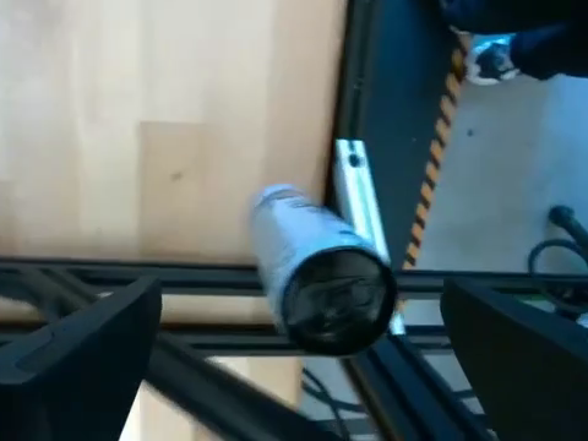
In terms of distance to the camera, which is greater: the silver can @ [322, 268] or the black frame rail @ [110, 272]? The black frame rail
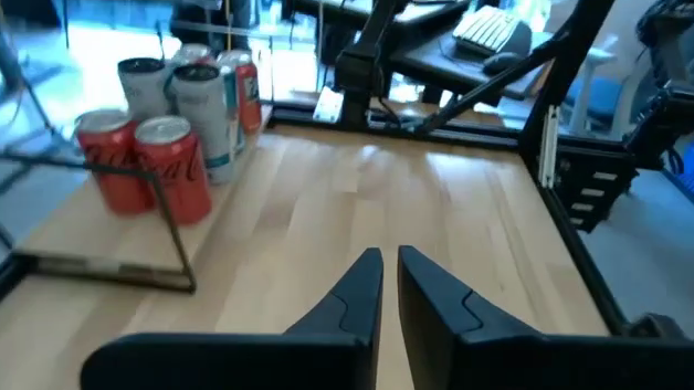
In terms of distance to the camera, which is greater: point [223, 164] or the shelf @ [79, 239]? Point [223, 164]
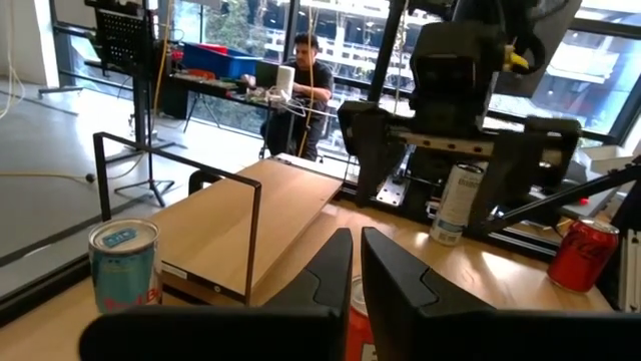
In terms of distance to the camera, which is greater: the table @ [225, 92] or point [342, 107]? The table @ [225, 92]
